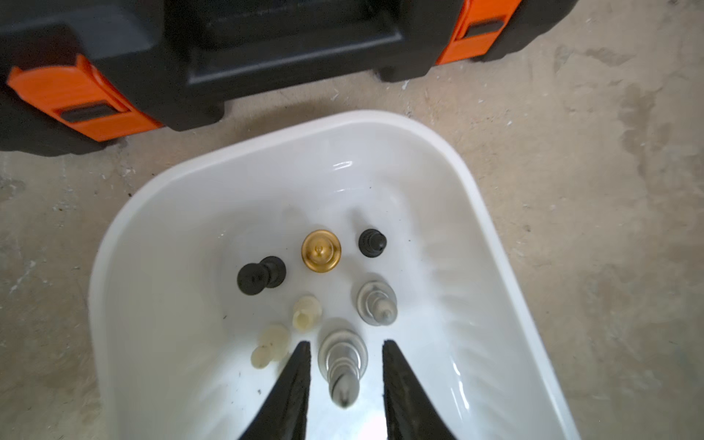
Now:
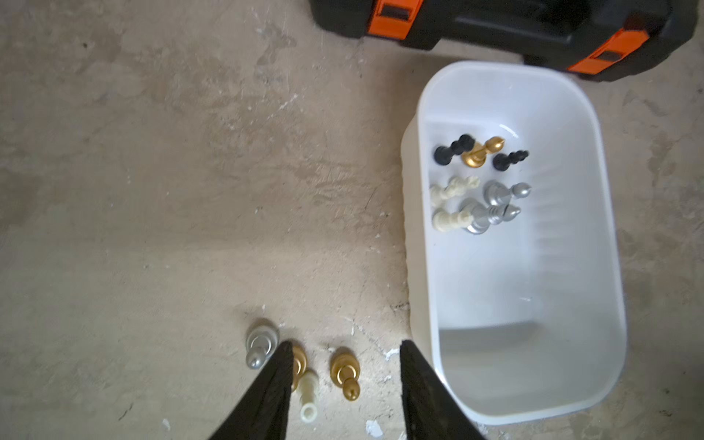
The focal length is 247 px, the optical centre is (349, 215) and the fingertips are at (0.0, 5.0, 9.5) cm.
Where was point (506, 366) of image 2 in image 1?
out of view
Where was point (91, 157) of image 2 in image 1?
out of view
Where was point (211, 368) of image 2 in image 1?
out of view
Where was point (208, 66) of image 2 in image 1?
out of view
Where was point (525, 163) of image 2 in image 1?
[412, 229]
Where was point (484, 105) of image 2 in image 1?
[289, 182]
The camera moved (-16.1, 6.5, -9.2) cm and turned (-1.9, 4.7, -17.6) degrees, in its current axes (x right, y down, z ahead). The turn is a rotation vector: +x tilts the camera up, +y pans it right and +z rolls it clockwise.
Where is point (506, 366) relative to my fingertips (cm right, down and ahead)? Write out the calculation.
In image 1: out of view, so can't triangulate
Estimated depth ≈ 21.8 cm
Right of the camera ≈ 13.9 cm
Down from the camera ≈ 12.5 cm
Offset = (right, down, depth) − fingertips = (13.9, 12.5, 21.8) − (0.0, 5.0, 9.5) = (13.9, 7.5, 12.3) cm
Would closing now pinch that exact spot? no
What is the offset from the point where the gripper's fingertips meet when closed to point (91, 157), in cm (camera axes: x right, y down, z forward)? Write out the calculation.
In image 1: out of view, so can't triangulate
Estimated depth ≈ 19.6 cm
Right of the camera ≈ -20.6 cm
Down from the camera ≈ -4.4 cm
Offset = (right, down, depth) − fingertips = (-20.6, -4.4, 19.6) − (0.0, 5.0, 9.5) = (-20.6, -9.4, 10.1) cm
Would closing now pinch that exact spot? no
